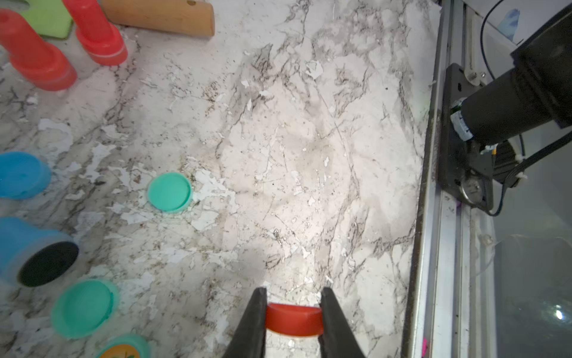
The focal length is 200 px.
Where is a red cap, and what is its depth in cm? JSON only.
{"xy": [98, 35], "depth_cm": 14.0}
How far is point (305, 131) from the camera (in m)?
0.20
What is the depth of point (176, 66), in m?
0.17
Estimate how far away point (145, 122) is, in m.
0.15
